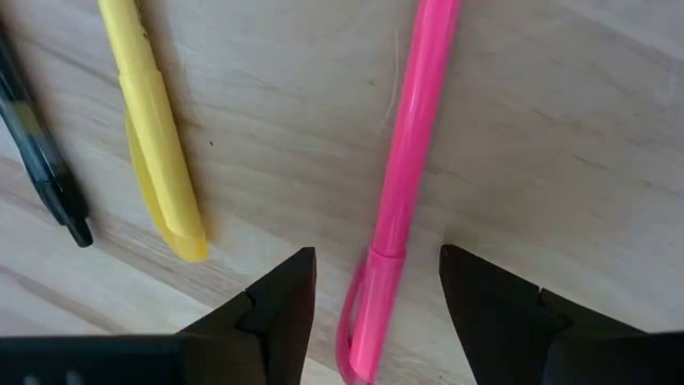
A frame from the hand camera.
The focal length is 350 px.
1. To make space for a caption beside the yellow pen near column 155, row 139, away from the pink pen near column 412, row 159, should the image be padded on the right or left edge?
left
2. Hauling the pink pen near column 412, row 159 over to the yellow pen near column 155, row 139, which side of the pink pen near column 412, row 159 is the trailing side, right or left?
right
